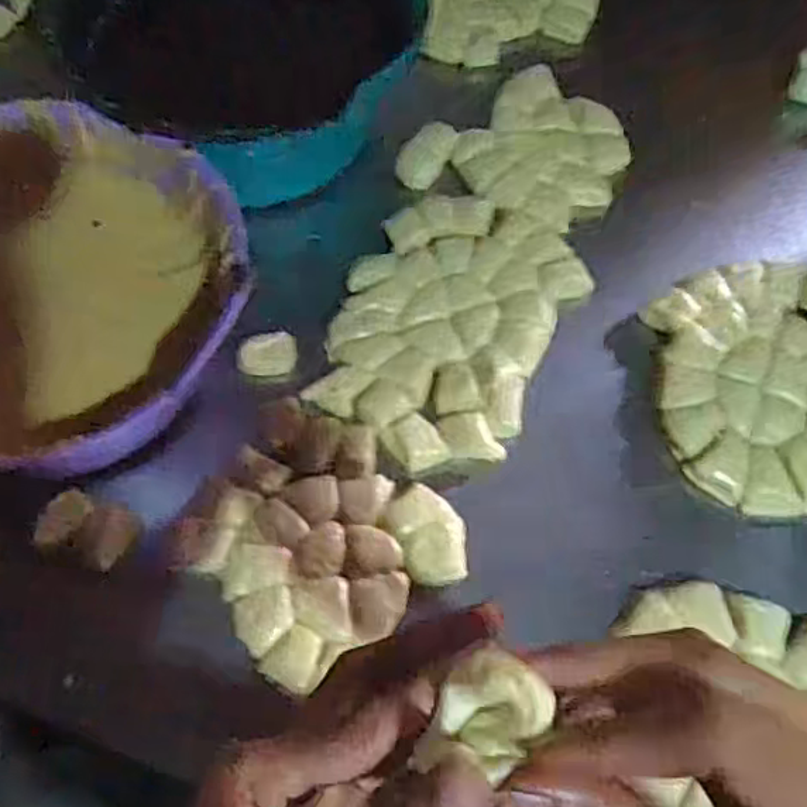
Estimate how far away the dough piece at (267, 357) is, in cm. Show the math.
Endpoints: (236, 354), (298, 354)
Physical size ≈ 4.7 cm
Size in the image = 298 − 236 = 62 px
Focal length ≈ 790 px
Distance = focal length × physical size / size in the image = 790 × 4.7 / 62 = 59.9 cm
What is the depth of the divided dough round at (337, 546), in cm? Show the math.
Endpoints: (244, 446), (390, 634)
Physical size ≈ 16.1 cm
Size in the image = √((390 − 244)² + (634 − 446)²) = 238 px
Distance = focal length × physical size / size in the image = 790 × 16.1 / 238 = 53.4 cm
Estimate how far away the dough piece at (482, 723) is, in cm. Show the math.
Endpoints: (484, 647), (432, 768)
Physical size ≈ 3.6 cm
Size in the image = √((484 − 432)² + (768 − 647)²) = 132 px
Distance = focal length × physical size / size in the image = 790 × 3.6 / 132 = 21.5 cm
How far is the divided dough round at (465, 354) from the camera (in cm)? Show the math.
Endpoints: (537, 201), (401, 469)
Physical size ≈ 23.2 cm
Size in the image = √((537 − 401)² + (469 − 201)²) = 301 px
Distance = focal length × physical size / size in the image = 790 × 23.2 / 301 = 60.9 cm
